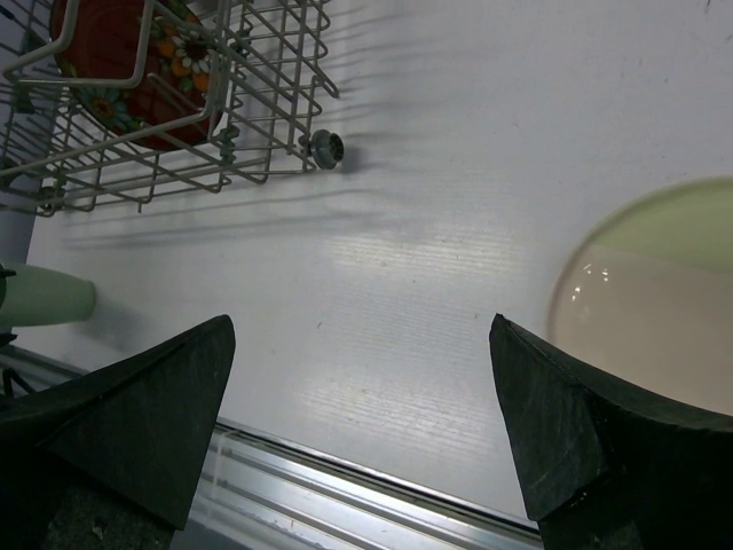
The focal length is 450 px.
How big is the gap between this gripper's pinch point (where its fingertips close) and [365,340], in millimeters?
247

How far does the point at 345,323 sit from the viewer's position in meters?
0.405

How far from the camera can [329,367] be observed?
406 mm

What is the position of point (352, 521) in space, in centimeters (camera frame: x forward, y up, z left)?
(37.2, -20.7, 1.9)

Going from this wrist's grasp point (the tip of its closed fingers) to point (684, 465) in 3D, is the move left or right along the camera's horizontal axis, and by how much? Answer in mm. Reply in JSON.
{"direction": "right", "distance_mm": 43}

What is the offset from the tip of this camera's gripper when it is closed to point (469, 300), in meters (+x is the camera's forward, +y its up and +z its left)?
(0.206, -0.004, -0.079)

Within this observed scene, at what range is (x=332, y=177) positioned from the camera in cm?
43.5

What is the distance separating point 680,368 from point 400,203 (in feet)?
0.785

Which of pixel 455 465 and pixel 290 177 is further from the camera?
pixel 290 177

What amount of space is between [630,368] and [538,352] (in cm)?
22.9

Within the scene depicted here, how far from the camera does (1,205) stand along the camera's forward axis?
1.852 ft

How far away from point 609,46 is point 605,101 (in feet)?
0.142

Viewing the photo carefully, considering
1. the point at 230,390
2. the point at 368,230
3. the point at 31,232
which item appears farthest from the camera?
the point at 31,232

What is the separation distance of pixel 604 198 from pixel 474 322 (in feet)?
0.425

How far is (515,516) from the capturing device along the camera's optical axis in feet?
1.039

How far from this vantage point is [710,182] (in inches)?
11.29

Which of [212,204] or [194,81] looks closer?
[194,81]

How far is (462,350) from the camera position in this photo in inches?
13.86

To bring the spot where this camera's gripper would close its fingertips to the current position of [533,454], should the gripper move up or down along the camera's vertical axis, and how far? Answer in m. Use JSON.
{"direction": "down", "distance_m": 0.025}

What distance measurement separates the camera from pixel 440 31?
0.402m

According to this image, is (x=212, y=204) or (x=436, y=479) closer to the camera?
(x=436, y=479)

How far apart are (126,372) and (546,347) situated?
9.7 centimetres

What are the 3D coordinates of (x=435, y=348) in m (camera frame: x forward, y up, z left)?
(0.362, -0.061, -0.049)

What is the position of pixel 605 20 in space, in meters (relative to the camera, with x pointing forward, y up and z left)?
(0.337, 0.192, -0.175)

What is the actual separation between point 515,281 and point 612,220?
0.078 m

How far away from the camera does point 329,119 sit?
1.464 feet

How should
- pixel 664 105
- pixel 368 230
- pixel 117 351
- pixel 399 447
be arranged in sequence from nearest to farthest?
pixel 664 105, pixel 399 447, pixel 368 230, pixel 117 351
